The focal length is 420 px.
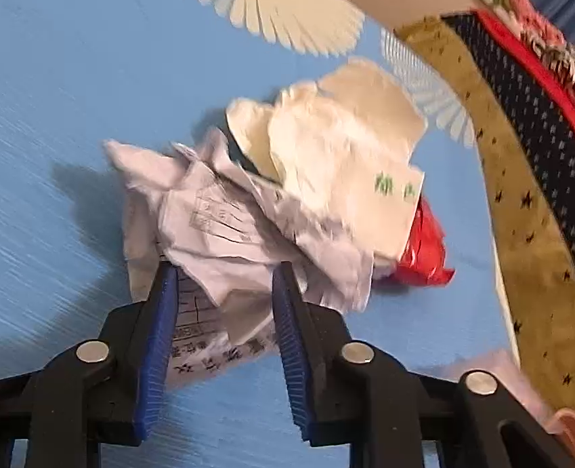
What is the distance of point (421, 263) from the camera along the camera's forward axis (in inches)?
7.74

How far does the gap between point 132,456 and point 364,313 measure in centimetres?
12.1

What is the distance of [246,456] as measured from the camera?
123 millimetres

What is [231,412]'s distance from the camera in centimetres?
12.8

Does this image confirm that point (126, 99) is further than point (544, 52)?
No

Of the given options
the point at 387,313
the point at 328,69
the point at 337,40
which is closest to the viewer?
the point at 387,313

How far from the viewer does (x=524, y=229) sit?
0.537 m

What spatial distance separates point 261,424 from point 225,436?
0.014m

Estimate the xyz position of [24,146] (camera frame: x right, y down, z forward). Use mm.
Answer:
(-91, -28, 122)

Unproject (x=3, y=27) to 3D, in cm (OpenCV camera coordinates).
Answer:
(-12.2, -8.7, 13.4)

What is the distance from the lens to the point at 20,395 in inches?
2.62

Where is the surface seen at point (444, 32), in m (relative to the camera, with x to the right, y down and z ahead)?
(0.418, -0.488, 0.922)

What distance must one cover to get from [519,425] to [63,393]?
83 mm

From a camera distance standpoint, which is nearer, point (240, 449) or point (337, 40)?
point (240, 449)

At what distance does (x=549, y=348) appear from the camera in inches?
16.94

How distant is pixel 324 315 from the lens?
101mm

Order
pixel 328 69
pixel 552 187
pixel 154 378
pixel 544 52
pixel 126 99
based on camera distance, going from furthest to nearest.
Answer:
1. pixel 544 52
2. pixel 552 187
3. pixel 328 69
4. pixel 126 99
5. pixel 154 378

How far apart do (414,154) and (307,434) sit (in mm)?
267

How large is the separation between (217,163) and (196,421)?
0.083 m

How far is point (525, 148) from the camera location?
1.952 feet

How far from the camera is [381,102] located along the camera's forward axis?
0.233 metres

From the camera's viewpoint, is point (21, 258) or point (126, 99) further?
point (126, 99)

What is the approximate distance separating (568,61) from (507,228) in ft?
1.719
